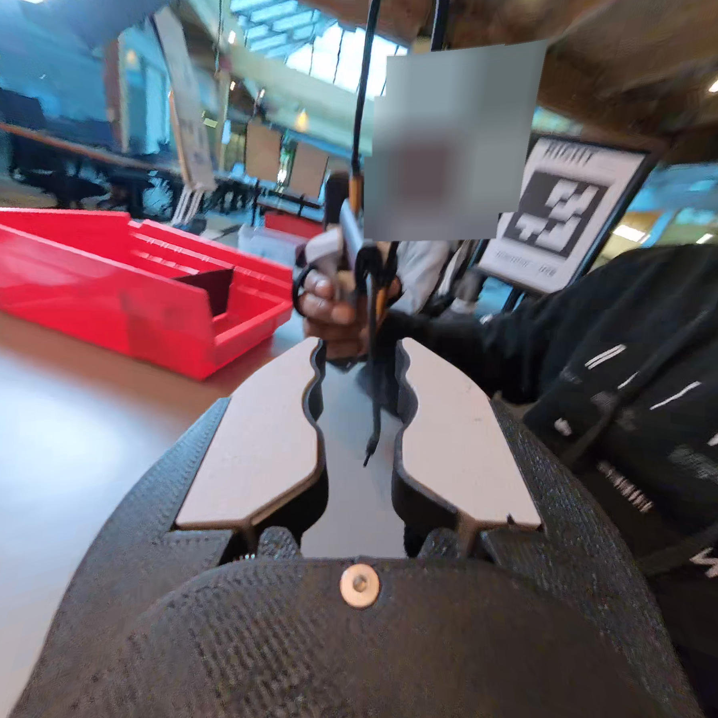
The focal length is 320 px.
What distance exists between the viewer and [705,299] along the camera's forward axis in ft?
0.968

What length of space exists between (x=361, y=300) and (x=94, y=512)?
23.5 centimetres

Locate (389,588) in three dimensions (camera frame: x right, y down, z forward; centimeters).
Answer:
(0.5, 3.5, 4.9)

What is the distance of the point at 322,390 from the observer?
1.343 feet

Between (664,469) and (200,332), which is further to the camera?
(200,332)

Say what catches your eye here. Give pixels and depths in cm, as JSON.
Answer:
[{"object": "red bin", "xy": [143, 296], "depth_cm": 31.6}]

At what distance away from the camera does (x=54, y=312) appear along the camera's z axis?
0.350m

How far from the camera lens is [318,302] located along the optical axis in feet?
0.829

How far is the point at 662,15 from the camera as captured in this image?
3.275 m

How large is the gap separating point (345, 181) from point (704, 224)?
635.4 cm

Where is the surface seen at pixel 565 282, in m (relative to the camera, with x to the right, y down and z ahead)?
(0.444, -0.165, 0.695)

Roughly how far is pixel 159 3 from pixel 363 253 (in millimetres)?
680

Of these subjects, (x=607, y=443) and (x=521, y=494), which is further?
(x=607, y=443)

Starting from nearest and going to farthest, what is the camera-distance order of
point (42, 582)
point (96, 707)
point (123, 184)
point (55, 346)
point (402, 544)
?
1. point (96, 707)
2. point (42, 582)
3. point (402, 544)
4. point (55, 346)
5. point (123, 184)

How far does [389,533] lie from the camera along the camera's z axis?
0.247m

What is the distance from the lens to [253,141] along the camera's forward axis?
2214 millimetres

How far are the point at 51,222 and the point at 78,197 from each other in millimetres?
3540

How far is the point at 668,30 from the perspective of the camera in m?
3.416
